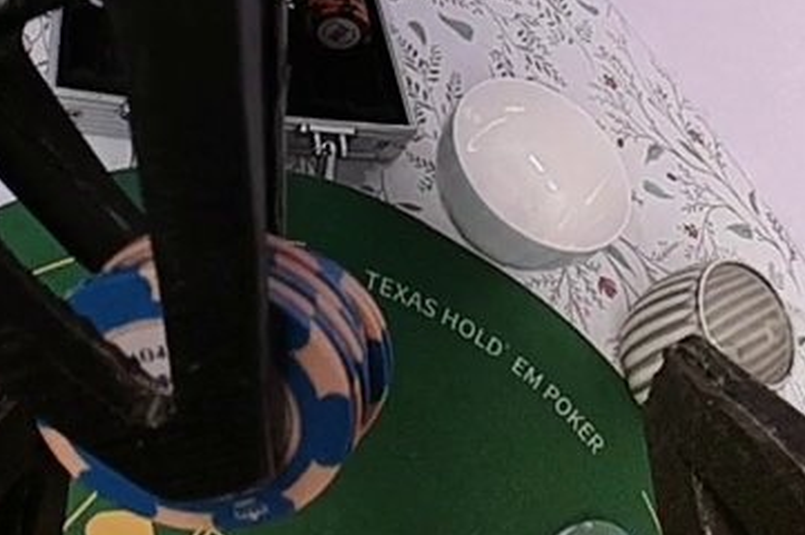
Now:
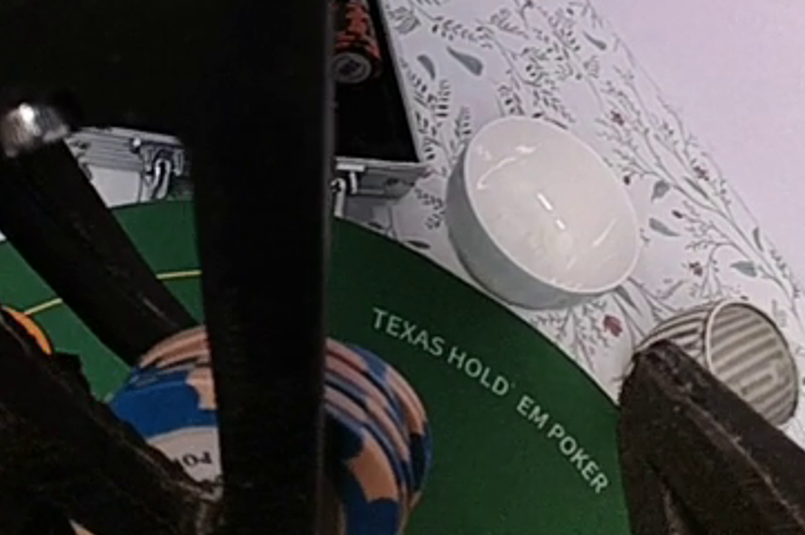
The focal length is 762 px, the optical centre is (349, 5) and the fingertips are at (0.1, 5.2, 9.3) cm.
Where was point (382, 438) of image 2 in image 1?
[332, 333]
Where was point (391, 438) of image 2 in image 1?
[343, 336]
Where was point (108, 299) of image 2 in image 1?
[75, 212]
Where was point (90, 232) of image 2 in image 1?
[60, 151]
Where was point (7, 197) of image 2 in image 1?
out of view
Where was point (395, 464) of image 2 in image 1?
[347, 362]
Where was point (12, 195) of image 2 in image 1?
out of view
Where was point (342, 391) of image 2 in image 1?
[291, 285]
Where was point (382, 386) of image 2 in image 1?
[337, 289]
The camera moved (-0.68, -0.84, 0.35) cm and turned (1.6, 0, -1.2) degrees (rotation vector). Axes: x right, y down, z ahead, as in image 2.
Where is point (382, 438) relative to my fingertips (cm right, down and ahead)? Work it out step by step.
Same point in image 1: (332, 333)
Lens distortion: too large to triangulate
Estimated depth: about 7.6 cm
Right of the camera: about 0.4 cm
Down from the camera: about 4.8 cm
From the fingertips = (right, down, depth) - fingertips = (0.4, 4.8, 7.6) - (0.1, 5.2, 9.3) = (0.3, -0.4, -1.7) cm
Between the fingers? maybe
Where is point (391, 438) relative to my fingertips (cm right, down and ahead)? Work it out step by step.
Same point in image 1: (343, 336)
Lens distortion: too large to triangulate
Estimated depth: about 7.8 cm
Right of the camera: about 0.5 cm
Down from the camera: about 5.0 cm
From the fingertips = (right, down, depth) - fingertips = (0.5, 5.0, 7.8) - (0.1, 5.2, 9.3) = (0.4, -0.2, -1.5) cm
Between the fingers? yes
